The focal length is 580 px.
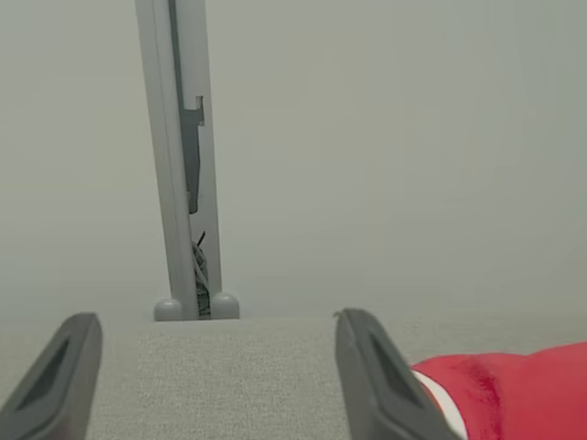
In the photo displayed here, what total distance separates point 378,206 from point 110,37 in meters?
0.382

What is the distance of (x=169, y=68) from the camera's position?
692 mm

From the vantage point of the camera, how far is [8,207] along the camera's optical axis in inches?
28.01

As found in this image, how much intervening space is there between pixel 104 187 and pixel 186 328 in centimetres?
32.5

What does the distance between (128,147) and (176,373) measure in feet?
1.282

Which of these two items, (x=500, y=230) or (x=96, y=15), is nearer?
(x=96, y=15)

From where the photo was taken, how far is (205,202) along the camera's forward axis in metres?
0.749

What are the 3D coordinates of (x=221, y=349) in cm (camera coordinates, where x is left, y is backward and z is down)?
(5.5, -43.1, 9.8)

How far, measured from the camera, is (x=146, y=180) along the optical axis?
726mm

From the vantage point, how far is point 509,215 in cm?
78.1

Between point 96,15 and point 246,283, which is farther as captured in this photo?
point 246,283

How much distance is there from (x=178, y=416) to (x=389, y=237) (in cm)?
48.5

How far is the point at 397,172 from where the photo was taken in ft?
2.463

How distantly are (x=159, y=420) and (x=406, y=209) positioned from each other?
0.500m

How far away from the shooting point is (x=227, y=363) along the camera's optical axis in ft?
1.344

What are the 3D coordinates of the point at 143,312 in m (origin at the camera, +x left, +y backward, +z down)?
(0.208, -0.779, 0.128)

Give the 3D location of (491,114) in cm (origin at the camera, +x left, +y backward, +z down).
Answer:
(-22.9, -73.7, -12.2)

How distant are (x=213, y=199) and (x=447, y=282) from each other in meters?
0.332

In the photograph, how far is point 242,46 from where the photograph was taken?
0.691 metres

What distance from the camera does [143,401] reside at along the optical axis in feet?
1.186
